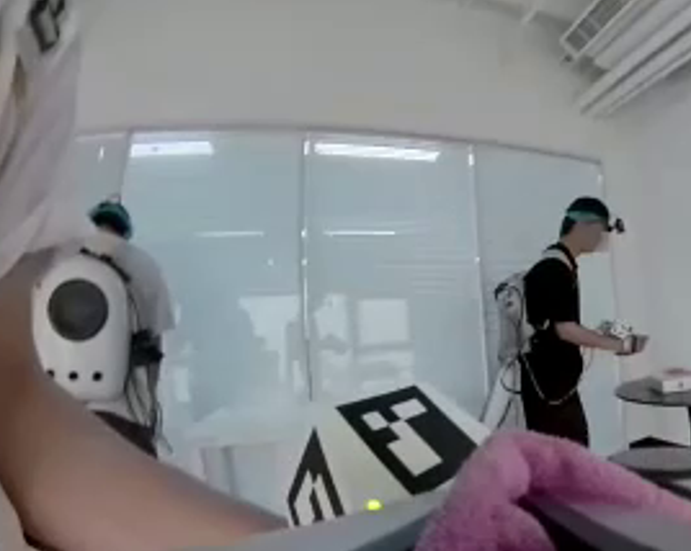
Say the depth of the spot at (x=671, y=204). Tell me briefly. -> Estimated at 194 cm.
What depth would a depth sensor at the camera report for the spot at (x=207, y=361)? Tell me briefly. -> The depth is 227 cm.
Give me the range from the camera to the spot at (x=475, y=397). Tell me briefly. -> Roughly 223 cm.
